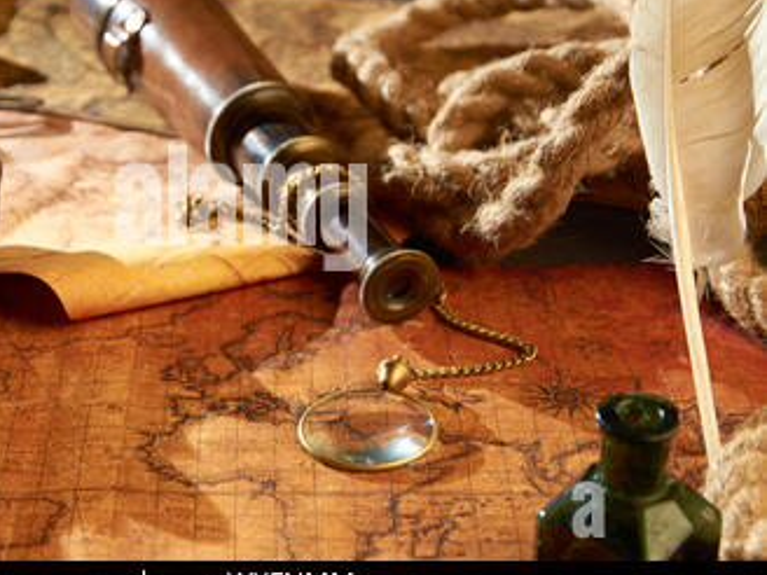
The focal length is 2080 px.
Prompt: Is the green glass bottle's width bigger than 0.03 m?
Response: yep

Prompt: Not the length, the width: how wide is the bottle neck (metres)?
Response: about 0.017 m

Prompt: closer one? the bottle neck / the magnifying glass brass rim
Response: the bottle neck

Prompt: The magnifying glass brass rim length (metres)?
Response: about 0.043 m

